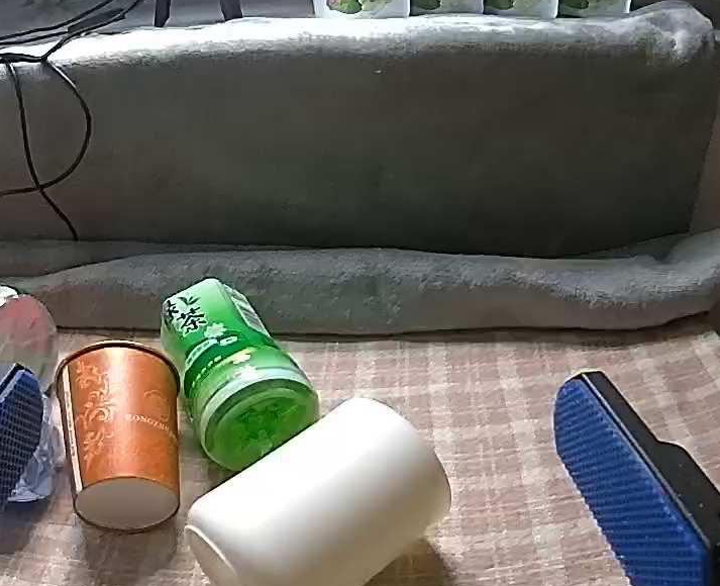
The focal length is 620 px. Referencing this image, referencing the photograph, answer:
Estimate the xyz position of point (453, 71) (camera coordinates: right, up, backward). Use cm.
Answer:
(6.3, 14.1, -38.3)

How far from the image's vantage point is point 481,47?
377mm

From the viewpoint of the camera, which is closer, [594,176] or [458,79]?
[458,79]

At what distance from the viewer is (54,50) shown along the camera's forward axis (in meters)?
0.391

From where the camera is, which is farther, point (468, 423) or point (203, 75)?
point (203, 75)

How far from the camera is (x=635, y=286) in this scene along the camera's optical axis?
1.295ft

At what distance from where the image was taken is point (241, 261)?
0.421 metres

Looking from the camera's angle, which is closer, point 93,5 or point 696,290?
point 696,290

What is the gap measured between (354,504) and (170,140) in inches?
11.19

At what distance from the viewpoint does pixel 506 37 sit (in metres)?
0.376

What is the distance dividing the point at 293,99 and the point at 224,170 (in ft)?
0.230

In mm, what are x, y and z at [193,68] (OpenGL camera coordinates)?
(-109, 147, -382)

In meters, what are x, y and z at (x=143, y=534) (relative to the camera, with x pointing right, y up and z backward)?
(-0.105, -0.126, -0.286)

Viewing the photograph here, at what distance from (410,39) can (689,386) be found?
28.9 centimetres

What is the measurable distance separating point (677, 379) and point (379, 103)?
0.268 meters

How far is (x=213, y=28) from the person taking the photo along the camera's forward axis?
408 mm

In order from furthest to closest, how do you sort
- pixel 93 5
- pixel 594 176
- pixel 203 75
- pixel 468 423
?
pixel 93 5, pixel 594 176, pixel 203 75, pixel 468 423

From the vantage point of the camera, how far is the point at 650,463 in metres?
0.086

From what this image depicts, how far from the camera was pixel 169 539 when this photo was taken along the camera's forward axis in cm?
28.6

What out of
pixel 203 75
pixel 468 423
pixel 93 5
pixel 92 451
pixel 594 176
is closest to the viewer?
pixel 92 451

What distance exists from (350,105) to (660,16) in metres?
0.242

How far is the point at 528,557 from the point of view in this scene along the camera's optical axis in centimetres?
27.3

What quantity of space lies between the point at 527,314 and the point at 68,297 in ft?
1.063
